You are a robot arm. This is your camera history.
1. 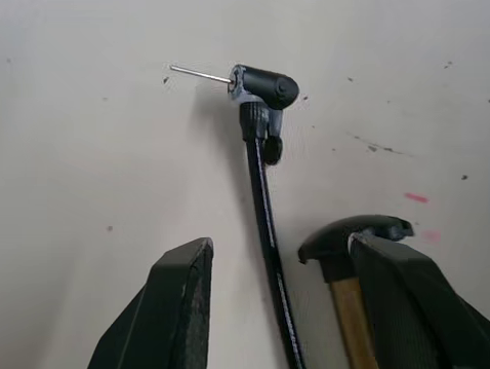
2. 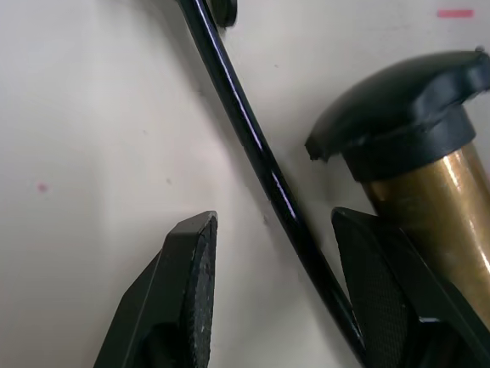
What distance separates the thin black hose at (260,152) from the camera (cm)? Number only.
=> 10.9
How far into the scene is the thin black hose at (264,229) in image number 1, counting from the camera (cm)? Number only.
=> 18.5
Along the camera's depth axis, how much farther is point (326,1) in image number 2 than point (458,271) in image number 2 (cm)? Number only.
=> 3.1
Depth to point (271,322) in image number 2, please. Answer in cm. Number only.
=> 11.5
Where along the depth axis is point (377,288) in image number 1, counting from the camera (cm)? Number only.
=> 8.6
